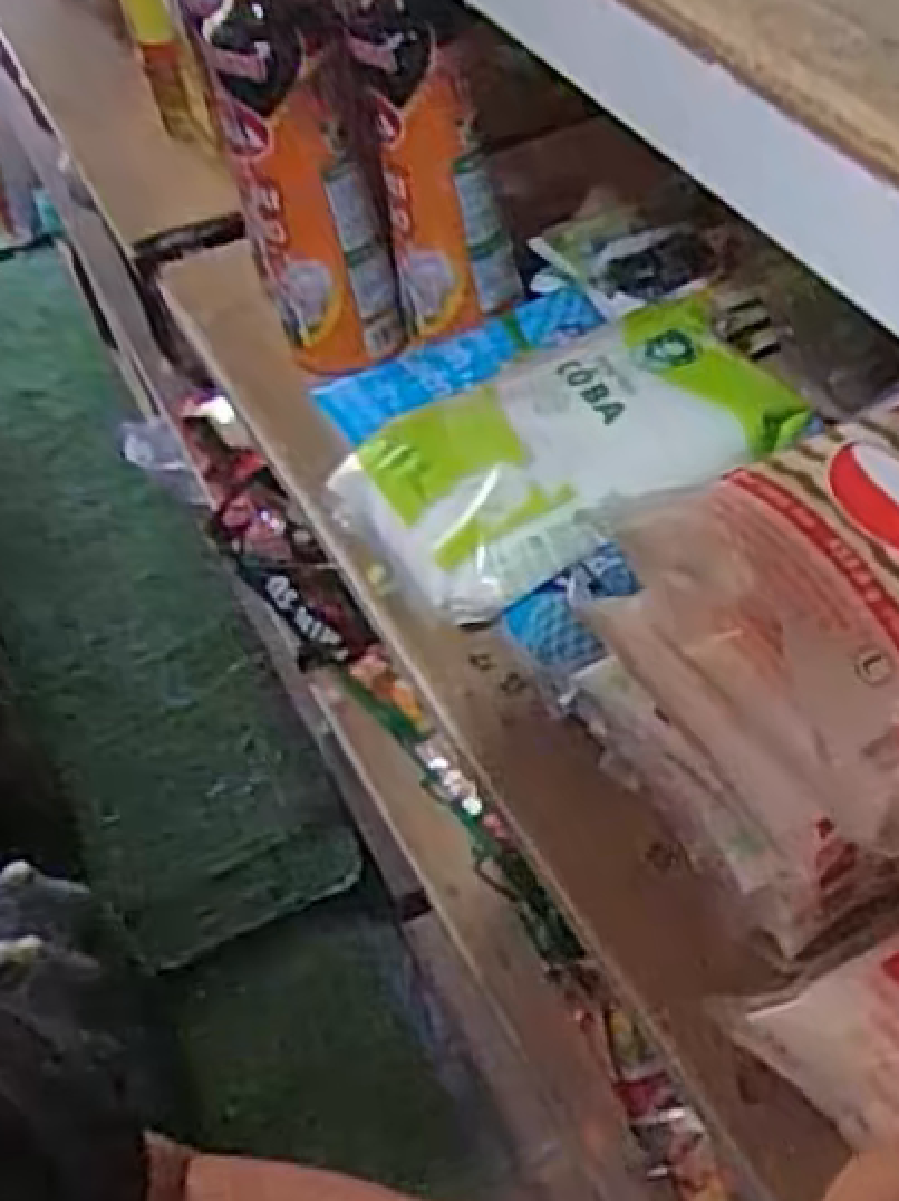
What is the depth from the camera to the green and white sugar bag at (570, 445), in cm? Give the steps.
Opposite edges: (386, 561), (735, 350)
Real size across the line of sight ≈ 20.3 cm
Size in pixels = √((735 - 386)² + (561 - 350)²) = 408 px
Focal length ≈ 1380 px
Depth = focal length · real size / size in pixels = 1380 · 20.3 / 408 = 68.7 cm
